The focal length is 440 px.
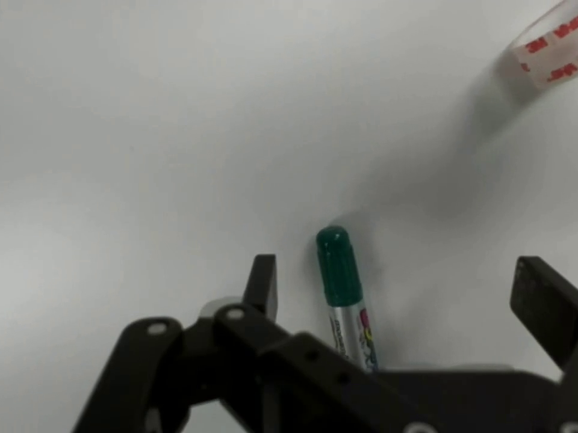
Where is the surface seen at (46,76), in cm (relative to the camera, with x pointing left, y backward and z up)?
(10.2, -19.3, 5.9)

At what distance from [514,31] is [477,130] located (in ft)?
0.135

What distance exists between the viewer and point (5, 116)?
0.199 m

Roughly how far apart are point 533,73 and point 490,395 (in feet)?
0.412

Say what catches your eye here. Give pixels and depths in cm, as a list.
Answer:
- green-capped marker [345, 297]: 19.4 cm
- white tabletop [77, 150]: 20.0 cm

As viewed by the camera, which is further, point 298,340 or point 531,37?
point 531,37

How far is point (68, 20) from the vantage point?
187mm

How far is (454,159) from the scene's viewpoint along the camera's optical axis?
0.190 m

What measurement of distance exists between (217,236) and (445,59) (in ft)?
0.412

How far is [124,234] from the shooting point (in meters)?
0.209

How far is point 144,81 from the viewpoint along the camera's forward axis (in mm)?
191

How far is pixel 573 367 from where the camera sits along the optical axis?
0.084m

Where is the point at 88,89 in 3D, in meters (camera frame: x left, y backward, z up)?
(0.085, -0.193, 0.054)

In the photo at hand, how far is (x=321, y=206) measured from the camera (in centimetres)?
19.9

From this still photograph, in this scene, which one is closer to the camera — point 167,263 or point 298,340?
point 298,340

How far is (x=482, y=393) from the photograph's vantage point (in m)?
0.087

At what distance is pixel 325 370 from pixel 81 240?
0.534ft

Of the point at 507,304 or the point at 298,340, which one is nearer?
the point at 298,340
